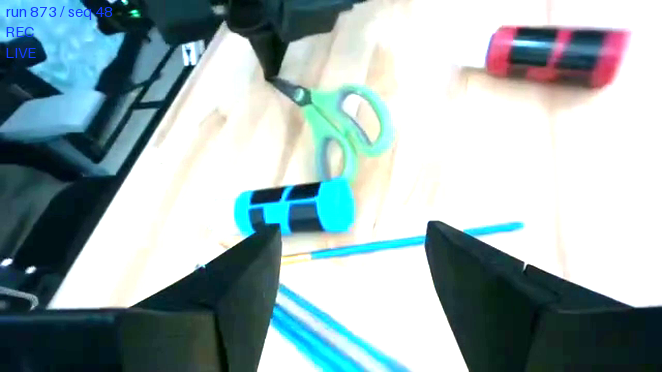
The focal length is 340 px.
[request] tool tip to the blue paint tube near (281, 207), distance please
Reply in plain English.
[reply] approx 11.4 centimetres
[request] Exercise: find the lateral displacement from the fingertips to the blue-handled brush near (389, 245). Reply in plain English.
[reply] Around 2.6 centimetres to the right.
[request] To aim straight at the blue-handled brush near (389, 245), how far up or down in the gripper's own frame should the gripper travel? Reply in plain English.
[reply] 5.4 centimetres down in the tool frame.
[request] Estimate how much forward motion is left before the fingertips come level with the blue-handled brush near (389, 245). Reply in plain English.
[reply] About 8.6 centimetres.
